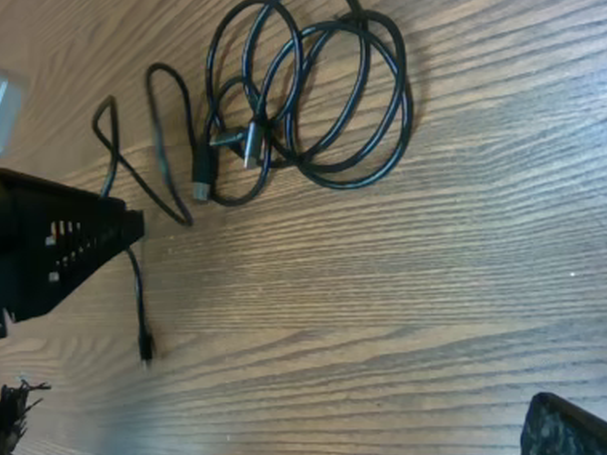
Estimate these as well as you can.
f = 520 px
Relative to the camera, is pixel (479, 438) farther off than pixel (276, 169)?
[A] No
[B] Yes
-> A
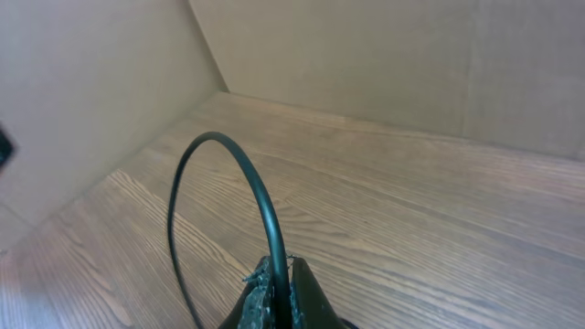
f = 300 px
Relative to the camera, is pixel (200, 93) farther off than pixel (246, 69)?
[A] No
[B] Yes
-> B
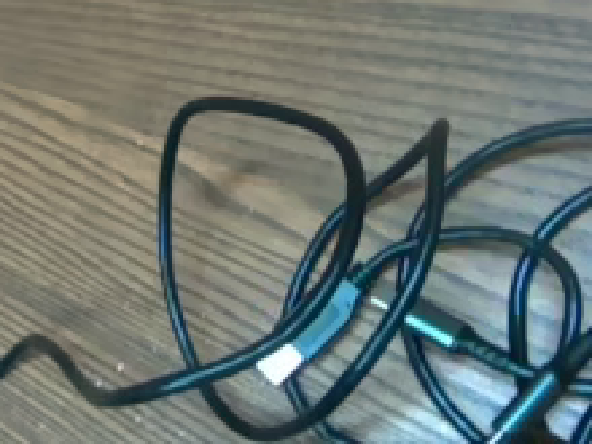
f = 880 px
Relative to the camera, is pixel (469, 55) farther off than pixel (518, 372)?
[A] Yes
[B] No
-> A
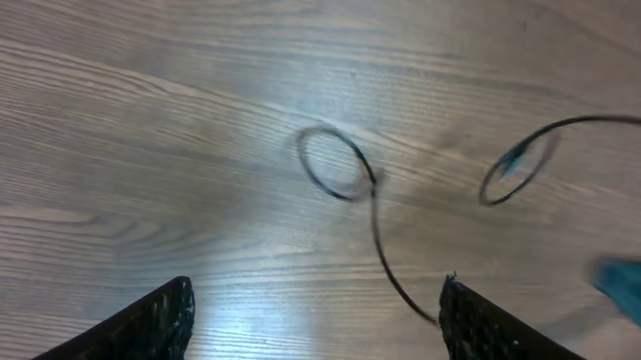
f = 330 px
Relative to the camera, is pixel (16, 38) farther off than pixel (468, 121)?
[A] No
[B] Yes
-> A
